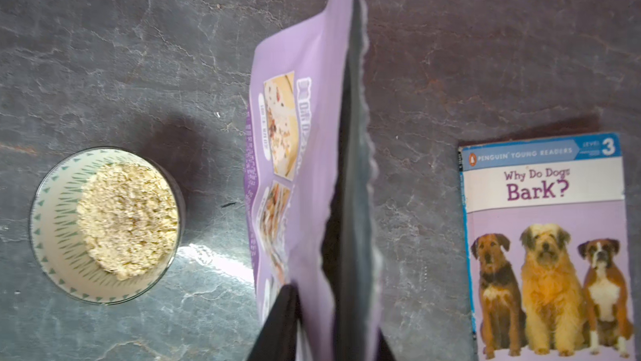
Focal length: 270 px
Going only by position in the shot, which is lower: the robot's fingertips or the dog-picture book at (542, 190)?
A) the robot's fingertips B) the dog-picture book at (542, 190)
A

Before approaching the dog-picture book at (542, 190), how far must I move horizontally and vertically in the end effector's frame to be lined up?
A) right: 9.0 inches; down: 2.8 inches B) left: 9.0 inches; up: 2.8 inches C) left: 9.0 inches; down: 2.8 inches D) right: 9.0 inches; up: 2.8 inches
A

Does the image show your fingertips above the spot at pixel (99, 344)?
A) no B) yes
B

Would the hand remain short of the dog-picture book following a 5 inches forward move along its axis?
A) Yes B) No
A

